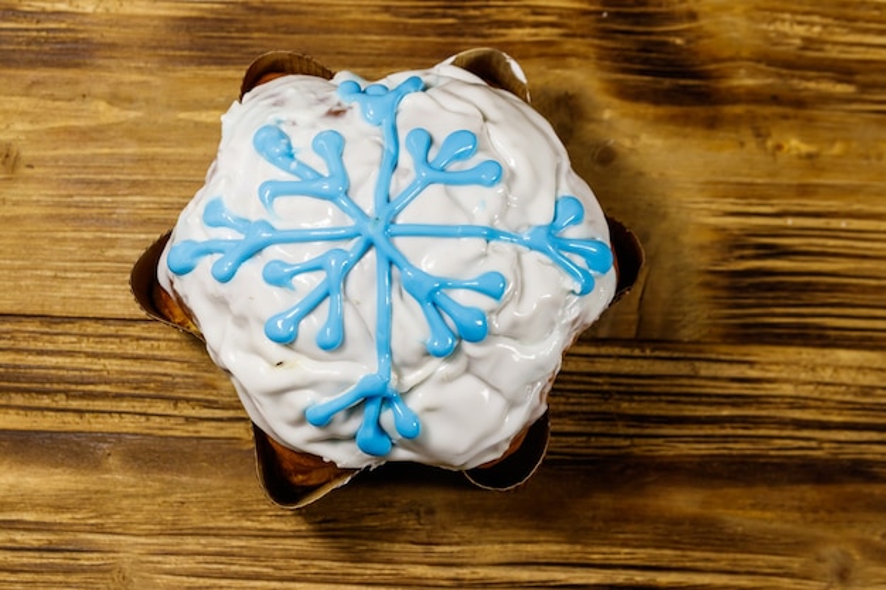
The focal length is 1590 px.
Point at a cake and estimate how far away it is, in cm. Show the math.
Pixel: (388, 270)
Edges: (180, 220), (596, 317)
Size in pixels = sqrt((596 - 180)^2 + (317 - 220)^2) = 427 px
Real size ≈ 13.5 cm
Depth = focal length * real size / size in pixels = 1590 * 13.5 / 427 = 50.3 cm
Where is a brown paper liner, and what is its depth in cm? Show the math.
Pixel: (309, 469)
Edges: (309, 502), (453, 57)
Size in pixels = sqrt((453 - 309)^2 + (502 - 57)^2) = 468 px
Real size ≈ 16.5 cm
Depth = focal length * real size / size in pixels = 1590 * 16.5 / 468 = 56.1 cm
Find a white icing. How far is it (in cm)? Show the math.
Pixel: (426, 382)
Edges: (180, 217), (592, 319)
Size in pixels = sqrt((592 - 180)^2 + (319 - 217)^2) = 424 px
Real size ≈ 13.5 cm
Depth = focal length * real size / size in pixels = 1590 * 13.5 / 424 = 50.6 cm
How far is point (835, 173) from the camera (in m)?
0.645
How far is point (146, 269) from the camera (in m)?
0.561
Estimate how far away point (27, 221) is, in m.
0.619
